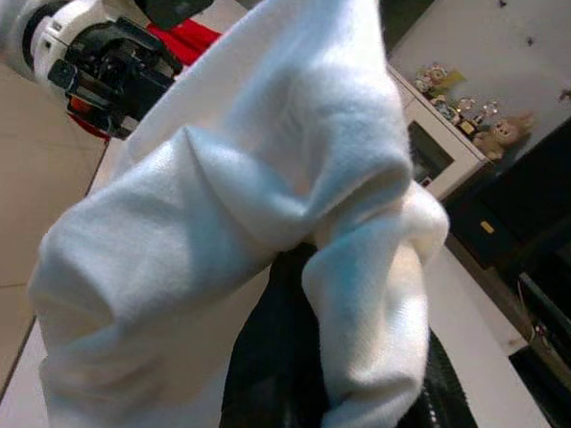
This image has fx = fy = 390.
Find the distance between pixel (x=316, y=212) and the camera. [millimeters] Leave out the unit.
62
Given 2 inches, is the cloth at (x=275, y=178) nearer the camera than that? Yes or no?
No
